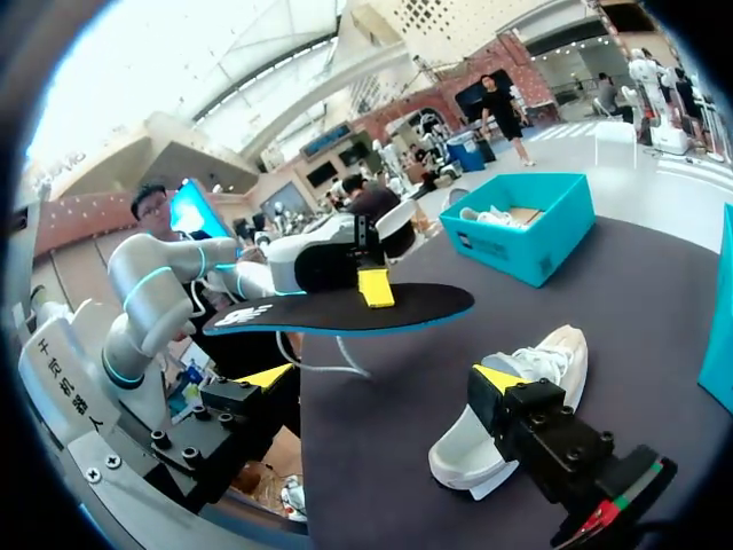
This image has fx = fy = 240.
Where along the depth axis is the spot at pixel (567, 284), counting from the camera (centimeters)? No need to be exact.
39
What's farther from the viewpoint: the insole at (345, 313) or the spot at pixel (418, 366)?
spot at pixel (418, 366)
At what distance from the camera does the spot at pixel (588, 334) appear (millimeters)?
290
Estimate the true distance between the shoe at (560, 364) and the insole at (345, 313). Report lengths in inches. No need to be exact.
11
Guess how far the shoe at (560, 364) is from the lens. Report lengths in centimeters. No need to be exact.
23
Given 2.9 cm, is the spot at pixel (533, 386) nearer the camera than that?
no
